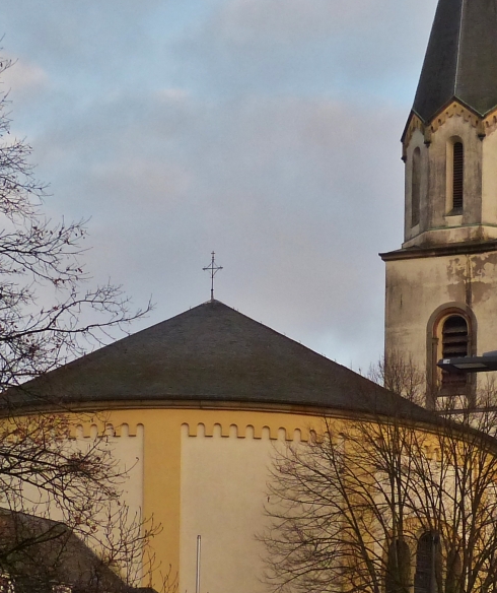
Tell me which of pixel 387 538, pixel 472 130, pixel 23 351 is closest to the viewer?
pixel 23 351

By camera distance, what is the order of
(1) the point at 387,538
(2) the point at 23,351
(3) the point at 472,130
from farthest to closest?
(3) the point at 472,130 → (1) the point at 387,538 → (2) the point at 23,351

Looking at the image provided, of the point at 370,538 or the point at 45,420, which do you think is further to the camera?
the point at 370,538

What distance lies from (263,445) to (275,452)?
0.38 m

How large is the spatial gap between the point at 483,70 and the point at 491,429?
64.7 ft

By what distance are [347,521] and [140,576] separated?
5344 mm

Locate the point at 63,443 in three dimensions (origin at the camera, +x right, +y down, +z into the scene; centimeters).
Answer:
(-211, 167, 2015)

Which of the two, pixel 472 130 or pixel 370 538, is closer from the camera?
pixel 370 538

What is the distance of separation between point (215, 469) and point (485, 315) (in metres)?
16.9

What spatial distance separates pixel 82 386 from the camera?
4790 cm

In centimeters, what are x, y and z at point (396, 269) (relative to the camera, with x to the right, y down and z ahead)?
(523, -96, 6231)

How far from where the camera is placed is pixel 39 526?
2561cm

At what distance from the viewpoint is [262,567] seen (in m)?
46.7

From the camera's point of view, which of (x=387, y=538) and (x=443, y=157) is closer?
(x=387, y=538)

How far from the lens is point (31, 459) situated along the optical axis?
18.1m

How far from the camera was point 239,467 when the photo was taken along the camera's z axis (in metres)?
46.8

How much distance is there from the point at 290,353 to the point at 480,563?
37.5 ft

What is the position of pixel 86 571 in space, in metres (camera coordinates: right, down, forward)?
(-3.56, 6.04, 38.69)

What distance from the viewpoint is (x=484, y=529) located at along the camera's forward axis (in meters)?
43.2

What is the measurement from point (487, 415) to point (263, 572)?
739cm

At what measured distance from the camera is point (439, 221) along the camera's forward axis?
2422 inches

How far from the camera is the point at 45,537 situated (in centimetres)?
2000

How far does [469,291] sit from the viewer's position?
60.7 meters
